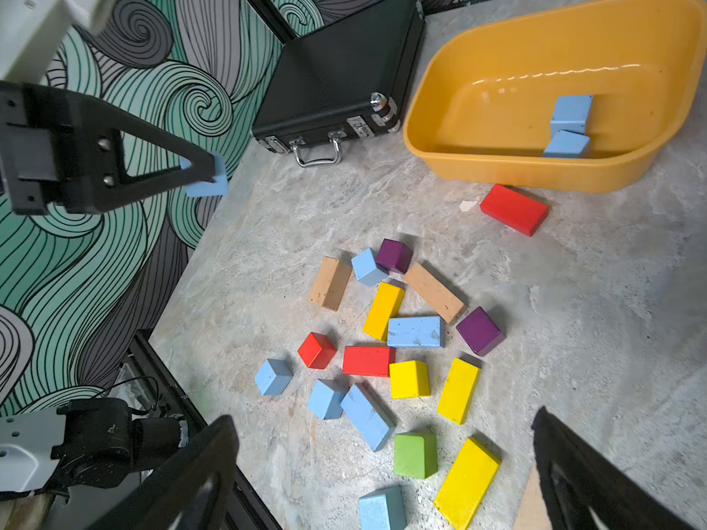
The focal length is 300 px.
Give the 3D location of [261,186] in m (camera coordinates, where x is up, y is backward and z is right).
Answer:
(0.145, -0.602, -0.178)

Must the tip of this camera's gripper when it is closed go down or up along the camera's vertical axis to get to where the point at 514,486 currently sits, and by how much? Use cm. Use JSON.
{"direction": "down", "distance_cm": 11.9}

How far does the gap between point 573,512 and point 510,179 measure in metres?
0.283

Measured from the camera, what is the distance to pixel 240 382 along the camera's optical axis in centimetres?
44.9

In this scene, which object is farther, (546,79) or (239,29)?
(239,29)

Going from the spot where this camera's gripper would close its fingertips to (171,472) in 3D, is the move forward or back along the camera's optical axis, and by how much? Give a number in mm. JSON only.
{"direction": "back", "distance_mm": 18}

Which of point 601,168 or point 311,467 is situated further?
point 311,467

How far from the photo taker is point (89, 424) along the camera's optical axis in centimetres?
38.8

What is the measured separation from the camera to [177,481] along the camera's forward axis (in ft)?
0.252

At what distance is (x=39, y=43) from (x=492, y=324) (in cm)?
34.0

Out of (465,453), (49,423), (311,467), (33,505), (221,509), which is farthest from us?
(33,505)

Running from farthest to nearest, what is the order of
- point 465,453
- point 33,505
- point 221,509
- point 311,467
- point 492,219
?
1. point 33,505
2. point 311,467
3. point 492,219
4. point 465,453
5. point 221,509

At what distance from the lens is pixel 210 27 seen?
25.91 inches

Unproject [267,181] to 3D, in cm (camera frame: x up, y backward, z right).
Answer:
(15.3, -59.6, -16.5)

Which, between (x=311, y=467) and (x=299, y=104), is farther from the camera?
(x=299, y=104)

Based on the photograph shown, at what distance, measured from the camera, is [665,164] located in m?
0.243

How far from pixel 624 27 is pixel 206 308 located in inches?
26.07

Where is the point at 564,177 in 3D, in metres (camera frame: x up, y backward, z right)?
(0.072, -0.250, 0.188)

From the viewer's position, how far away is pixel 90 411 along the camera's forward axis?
40.0 centimetres

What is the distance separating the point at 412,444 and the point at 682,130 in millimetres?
359

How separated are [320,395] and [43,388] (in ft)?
2.017

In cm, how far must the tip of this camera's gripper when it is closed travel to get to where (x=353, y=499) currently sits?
26.8

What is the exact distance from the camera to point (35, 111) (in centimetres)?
17.7

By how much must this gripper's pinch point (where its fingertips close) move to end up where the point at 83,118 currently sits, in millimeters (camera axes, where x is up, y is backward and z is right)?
(129, -89, -163)

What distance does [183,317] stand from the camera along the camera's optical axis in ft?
1.951

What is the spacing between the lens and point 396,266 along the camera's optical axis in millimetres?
339

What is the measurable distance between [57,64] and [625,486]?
0.804 meters
